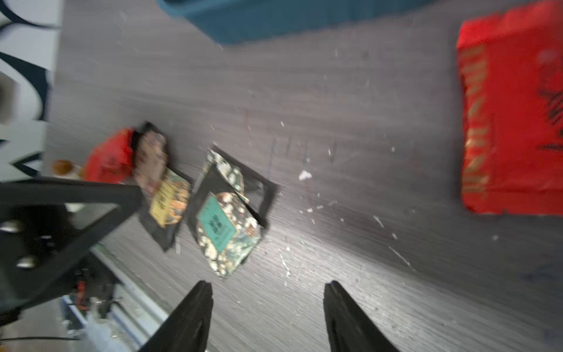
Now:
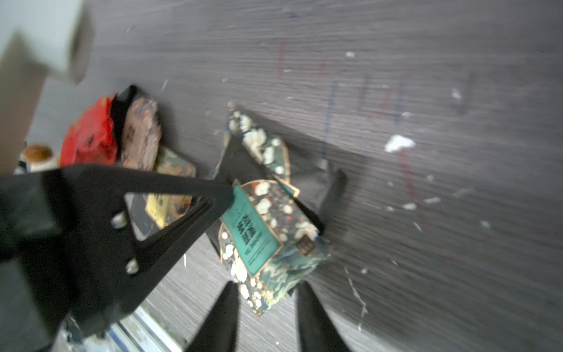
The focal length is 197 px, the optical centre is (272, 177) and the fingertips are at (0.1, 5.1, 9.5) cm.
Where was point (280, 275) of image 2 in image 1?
[236, 250]
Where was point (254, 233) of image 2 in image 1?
[221, 226]
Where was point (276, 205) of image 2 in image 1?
[235, 208]
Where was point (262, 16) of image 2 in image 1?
[236, 93]
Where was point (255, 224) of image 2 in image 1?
[221, 220]
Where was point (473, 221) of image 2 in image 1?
[336, 218]
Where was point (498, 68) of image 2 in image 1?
[345, 141]
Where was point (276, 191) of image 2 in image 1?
[236, 200]
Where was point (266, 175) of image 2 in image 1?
[230, 190]
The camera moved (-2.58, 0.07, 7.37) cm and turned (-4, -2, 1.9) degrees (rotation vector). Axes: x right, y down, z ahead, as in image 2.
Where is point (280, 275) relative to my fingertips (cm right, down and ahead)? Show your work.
Same point in image 1: (236, 250)
Lens distortion: small
With the camera's turn undone = (236, 250) rotated by (4, 2, -1.9) degrees = (246, 235)
Parallax in y = 235 - 275 = -40 px
Pixels from centre = 235 - 177 = 58 px
Depth = (focal length * move down - pixels from centre * move ahead) / parallax = (197 * 0.07 - 58 * 7.37) / (-40) = (13.79 - 427.46) / (-40) = -413.67 / (-40) = 10.3 cm
Right of the camera ≈ 0.4 cm
Down from the camera ≈ 4.8 cm
Offset = (right, down, depth) - fingertips = (0.4, 4.8, 10.3) - (0.1, 5.1, 9.5) = (0.3, -0.3, 0.8) cm
Would the fingertips close on that exact spot? maybe
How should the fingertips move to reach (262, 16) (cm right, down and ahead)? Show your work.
Same point in image 1: (236, 93)
Lens distortion: small
With the camera's turn undone = (236, 93) rotated by (4, 2, -1.9) degrees = (239, 78)
Parallax in y = 78 - 16 = 62 px
Pixels from centre = 78 - 177 = -99 px
Depth = (focal length * move down - pixels from centre * move ahead) / parallax = (197 * 0.07 - (-99) * 7.37) / 62 = (13.79 - (-729.63)) / 62 = 743.42 / 62 = 12.0 cm
Right of the camera ≈ -0.6 cm
Down from the camera ≈ -9.1 cm
Offset = (right, down, depth) - fingertips = (-0.6, -9.1, 12.0) - (0.1, 5.1, 9.5) = (-0.7, -14.2, 2.5) cm
Would the fingertips close on that exact spot? no
